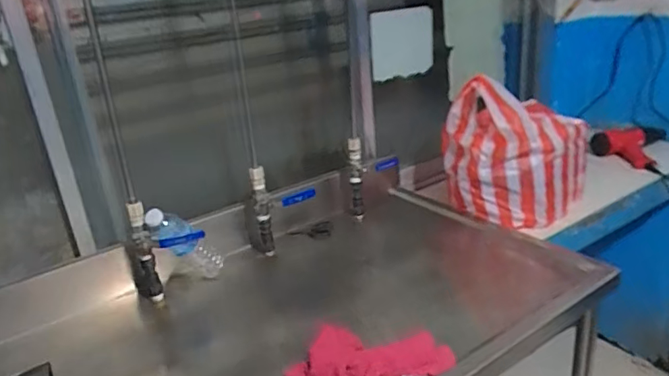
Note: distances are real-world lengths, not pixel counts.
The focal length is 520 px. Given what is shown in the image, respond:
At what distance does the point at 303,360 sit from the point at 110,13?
1197mm

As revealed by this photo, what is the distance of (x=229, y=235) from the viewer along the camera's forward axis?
1.196 m

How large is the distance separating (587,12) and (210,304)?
1508mm

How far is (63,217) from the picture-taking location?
1079mm

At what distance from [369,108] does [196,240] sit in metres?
0.518

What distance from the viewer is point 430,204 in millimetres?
1311

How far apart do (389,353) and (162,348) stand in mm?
414

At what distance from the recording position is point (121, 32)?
142.5 centimetres

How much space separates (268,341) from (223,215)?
0.349 m

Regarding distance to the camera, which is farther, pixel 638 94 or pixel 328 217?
pixel 638 94

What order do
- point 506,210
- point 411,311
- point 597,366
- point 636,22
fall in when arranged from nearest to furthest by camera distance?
point 411,311 → point 506,210 → point 636,22 → point 597,366

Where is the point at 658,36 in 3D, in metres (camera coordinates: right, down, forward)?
(1.010, -0.472, 1.629)

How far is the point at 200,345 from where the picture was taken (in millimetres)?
932

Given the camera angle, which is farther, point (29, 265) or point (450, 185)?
point (450, 185)

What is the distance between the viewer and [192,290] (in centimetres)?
110.6

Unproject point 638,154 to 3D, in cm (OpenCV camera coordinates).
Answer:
(95.8, -10.5, 164.4)

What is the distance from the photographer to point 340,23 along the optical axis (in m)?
1.523

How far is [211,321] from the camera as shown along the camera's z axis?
39.88 inches

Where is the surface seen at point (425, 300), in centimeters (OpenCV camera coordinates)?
(17.5, 21.8, 100.8)

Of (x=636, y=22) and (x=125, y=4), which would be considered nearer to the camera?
(x=125, y=4)

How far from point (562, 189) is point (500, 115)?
0.244m

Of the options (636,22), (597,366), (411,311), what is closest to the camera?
(411,311)

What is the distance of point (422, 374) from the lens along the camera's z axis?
0.790m
